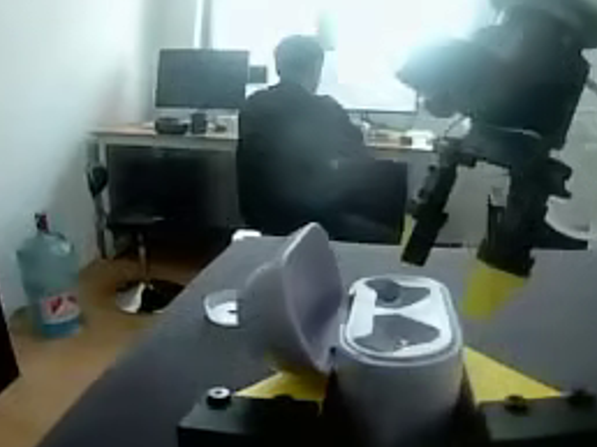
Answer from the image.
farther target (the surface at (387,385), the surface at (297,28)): The surface at (297,28).
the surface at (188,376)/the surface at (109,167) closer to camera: The surface at (188,376).
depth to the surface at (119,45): 255 centimeters.
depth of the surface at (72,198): 237 centimeters.
